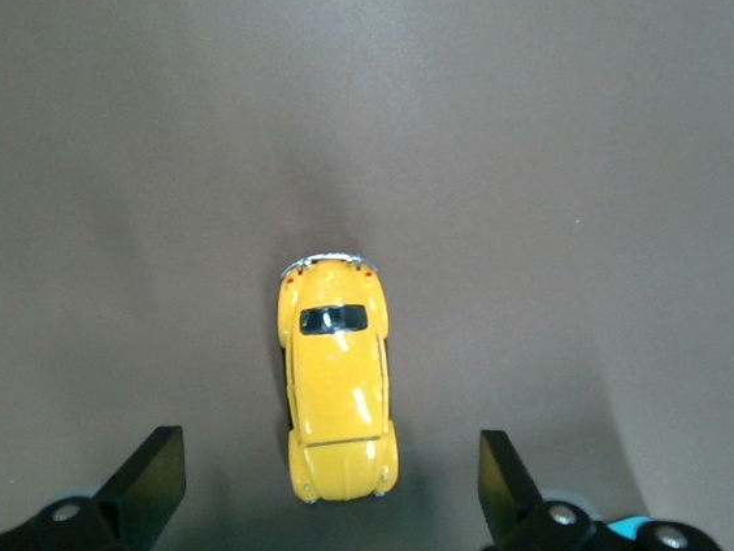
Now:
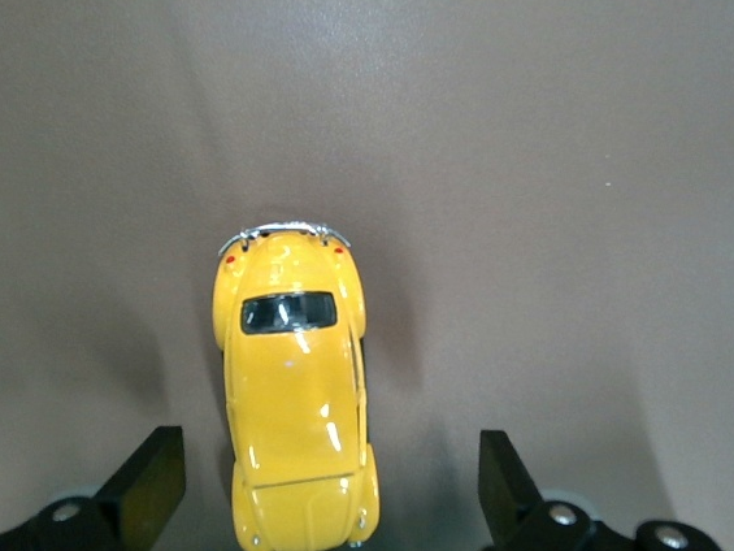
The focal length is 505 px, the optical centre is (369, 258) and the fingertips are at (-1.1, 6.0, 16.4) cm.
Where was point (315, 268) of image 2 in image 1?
[351, 287]
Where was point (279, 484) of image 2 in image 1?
[326, 443]
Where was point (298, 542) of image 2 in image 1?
[337, 490]
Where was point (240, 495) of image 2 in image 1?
[296, 454]
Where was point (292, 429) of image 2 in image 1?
[334, 405]
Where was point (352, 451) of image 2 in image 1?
[378, 422]
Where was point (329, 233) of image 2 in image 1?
[361, 261]
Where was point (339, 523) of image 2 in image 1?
[368, 476]
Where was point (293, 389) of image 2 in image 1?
[335, 376]
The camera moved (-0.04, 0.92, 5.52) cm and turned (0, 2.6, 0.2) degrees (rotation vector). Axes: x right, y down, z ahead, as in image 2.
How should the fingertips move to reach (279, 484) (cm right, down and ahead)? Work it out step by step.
Same point in image 1: (326, 443)
Lens distortion: small
With the camera's turn undone = (326, 443) rotated by (0, -2.6, -0.2) degrees = (303, 444)
Disparity in y = 444 - 484 = -40 px
Pixels from centre = 444 - 258 = 186 px
Depth = (focal length * move down - pixels from centre * move ahead) / disparity = (505 * 0.92 - 186 * 5.52) / (-40) = (464.6 - 1026.72) / (-40) = -562.12 / (-40) = 14.1 cm
Right of the camera = (x - centre x) * depth / focal length = (279 - 369) * 14.1 / 505 = -2.5 cm
Down from the camera = (y - centre y) * depth / focal length = (484 - 258) * 14.1 / 505 = 6.3 cm
Offset = (right, down, depth) - fingertips = (-2.5, 6.3, 14.1) - (-1.1, 6.0, 16.4) = (-1.4, 0.3, -2.3) cm
Between the fingers? yes
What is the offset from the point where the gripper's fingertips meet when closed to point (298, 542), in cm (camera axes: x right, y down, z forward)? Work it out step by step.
Same point in image 1: (337, 490)
Lens distortion: small
With the camera's turn undone = (337, 490) rotated by (0, -2.6, -0.2) degrees = (315, 491)
Disparity in y = 491 - 542 = -51 px
Pixels from centre = 491 - 258 = 233 px
Depth = (focal length * move down - pixels from centre * move ahead) / disparity = (505 * 0.92 - 233 * 5.52) / (-51) = (464.6 - 1286.16) / (-51) = -821.56 / (-51) = 16.1 cm
Right of the camera = (x - centre x) * depth / focal length = (298 - 369) * 16.1 / 505 = -2.3 cm
Down from the camera = (y - centre y) * depth / focal length = (542 - 258) * 16.1 / 505 = 9.1 cm
Offset = (right, down, depth) - fingertips = (-2.3, 9.1, 16.1) - (-1.1, 6.0, 16.4) = (-1.2, 3.1, -0.3) cm
Between the fingers? no
